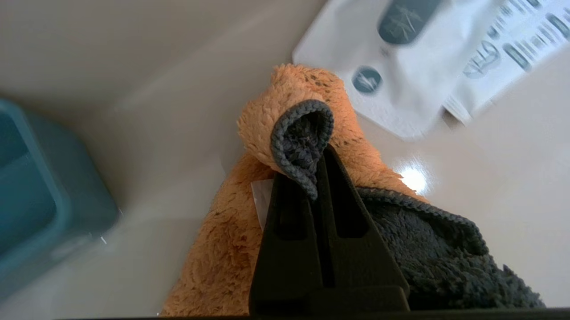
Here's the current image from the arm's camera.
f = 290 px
If you measured straight from the spot at pixel (379, 170) to the spot at pixel (237, 229) with a ruler, what would you get? Tell me briefly.
It comes to 7.3 cm.
Quick one: depth of the spot at pixel (379, 170)? Tell me briefly.
It's about 13.7 cm away.
Can you tell how far the spot at pixel (237, 229) is from the camera? Tell me briefly.
Somewhere near 13.3 cm.
